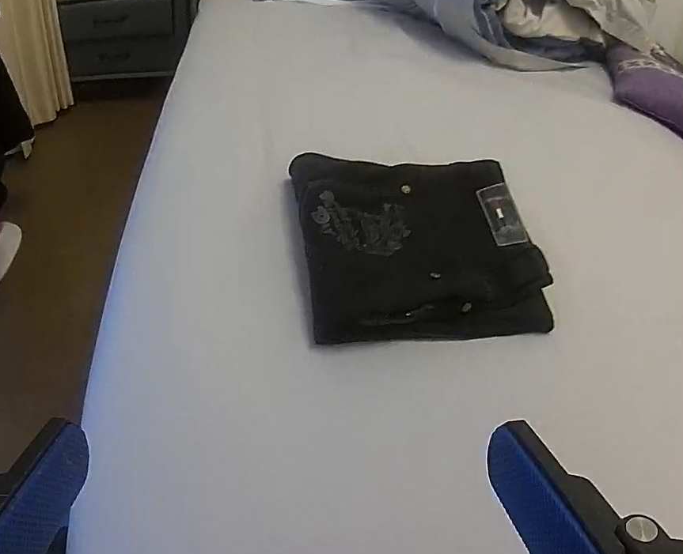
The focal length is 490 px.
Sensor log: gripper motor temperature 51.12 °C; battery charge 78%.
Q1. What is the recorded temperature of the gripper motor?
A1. 51.12 °C

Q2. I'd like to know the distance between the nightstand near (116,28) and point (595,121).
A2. approx. 64.8in

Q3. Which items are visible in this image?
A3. Folded black garment, bed, bedding, purple cushion, drawers, curtain, gripper fingers

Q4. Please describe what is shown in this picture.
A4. A folded black garment with a floral design and small metallic studs lies on a bed with a white sheet, between two blue and black gripper fingers, with a dark set of drawers, a curtain and rumpled bedding in the background.

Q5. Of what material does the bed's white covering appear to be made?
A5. It appears to be made of a smooth woven fabric.

